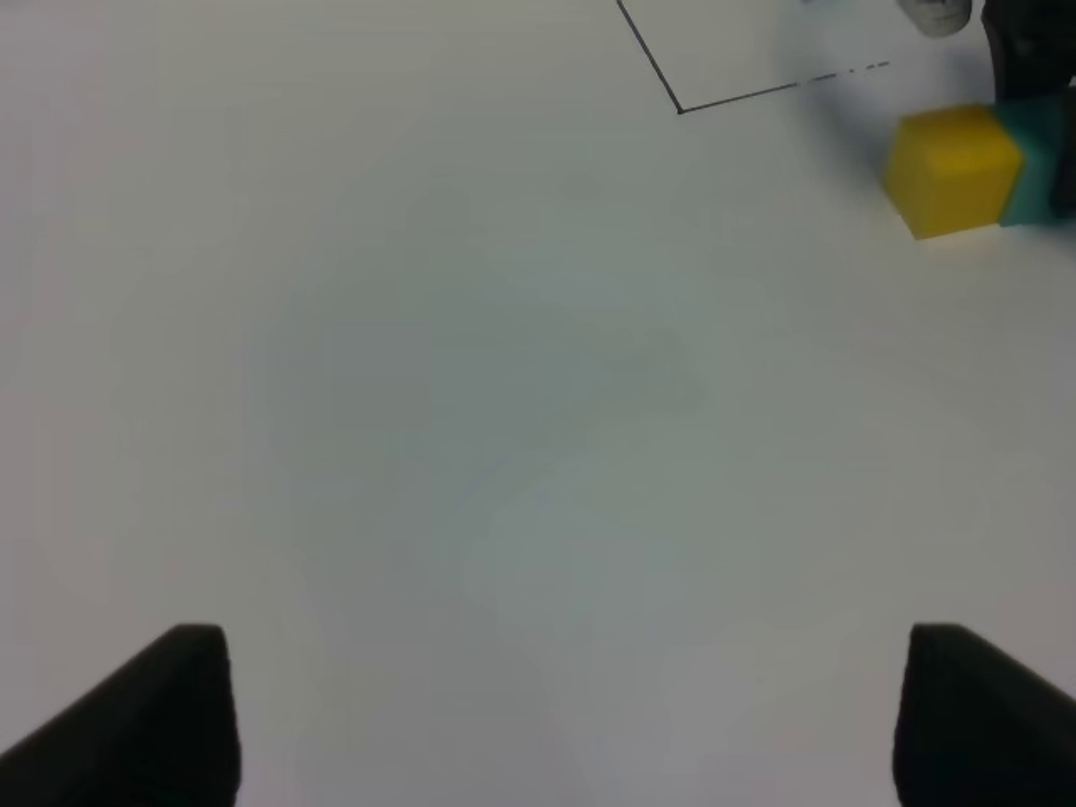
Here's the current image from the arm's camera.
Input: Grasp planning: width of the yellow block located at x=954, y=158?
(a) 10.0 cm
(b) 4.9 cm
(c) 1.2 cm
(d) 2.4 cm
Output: (b)
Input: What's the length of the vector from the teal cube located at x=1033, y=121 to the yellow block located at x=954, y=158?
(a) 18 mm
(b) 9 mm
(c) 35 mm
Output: (c)
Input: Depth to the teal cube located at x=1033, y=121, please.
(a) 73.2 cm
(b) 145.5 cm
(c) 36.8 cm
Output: (c)
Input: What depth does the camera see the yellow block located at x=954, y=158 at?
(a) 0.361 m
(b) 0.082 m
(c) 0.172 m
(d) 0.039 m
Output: (a)
